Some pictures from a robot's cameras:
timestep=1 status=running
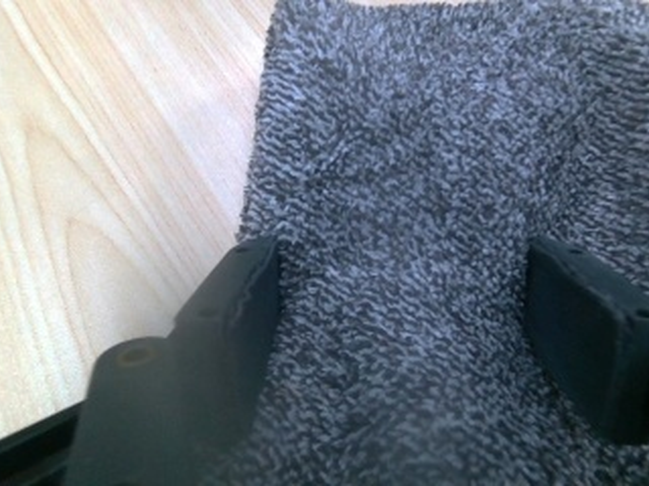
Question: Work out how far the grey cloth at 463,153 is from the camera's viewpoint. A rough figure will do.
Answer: Roughly 4 in from the viewpoint.

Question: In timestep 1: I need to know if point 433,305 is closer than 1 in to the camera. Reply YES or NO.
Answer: NO

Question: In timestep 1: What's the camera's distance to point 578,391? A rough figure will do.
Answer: Depth: 3 in.

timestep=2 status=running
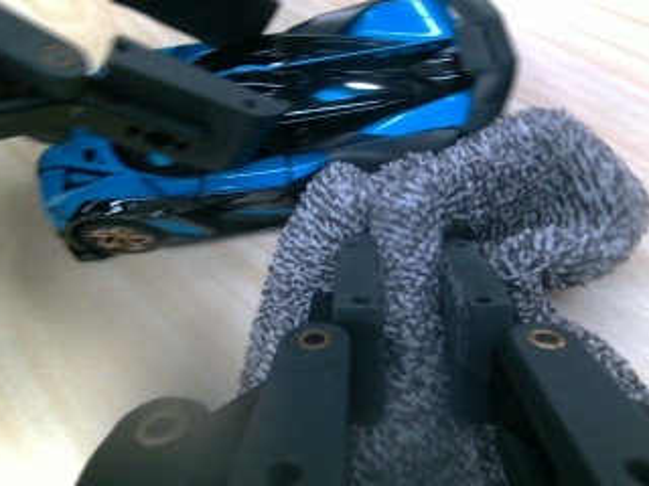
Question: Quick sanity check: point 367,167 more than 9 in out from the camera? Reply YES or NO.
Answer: NO

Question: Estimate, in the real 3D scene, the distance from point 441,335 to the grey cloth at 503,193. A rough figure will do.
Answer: roughly 1 in

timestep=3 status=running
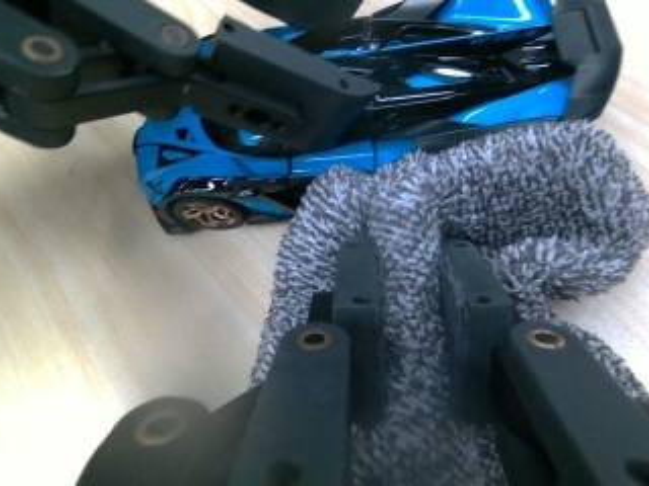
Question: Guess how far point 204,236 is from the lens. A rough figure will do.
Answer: Roughly 6 in.

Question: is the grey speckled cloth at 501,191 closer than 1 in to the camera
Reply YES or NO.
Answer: NO

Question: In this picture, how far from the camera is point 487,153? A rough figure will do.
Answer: The camera is 3 in from point 487,153.

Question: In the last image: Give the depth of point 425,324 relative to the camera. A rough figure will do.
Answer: Depth: 3 in.

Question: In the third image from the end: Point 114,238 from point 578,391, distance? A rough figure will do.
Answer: Roughly 5 in in a straight line.

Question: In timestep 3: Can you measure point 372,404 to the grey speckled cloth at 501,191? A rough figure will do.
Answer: Estimated: 2 in.

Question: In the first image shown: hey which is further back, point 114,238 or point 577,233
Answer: Point 114,238, I'd say.

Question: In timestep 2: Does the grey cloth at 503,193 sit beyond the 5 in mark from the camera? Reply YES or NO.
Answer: NO

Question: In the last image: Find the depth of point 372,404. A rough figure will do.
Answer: 3 in.

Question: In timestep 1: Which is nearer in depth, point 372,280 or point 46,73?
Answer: Point 372,280, I think.

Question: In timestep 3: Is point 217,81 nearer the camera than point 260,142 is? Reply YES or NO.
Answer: YES

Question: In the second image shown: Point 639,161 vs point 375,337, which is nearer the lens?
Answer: Point 375,337 is nearer.

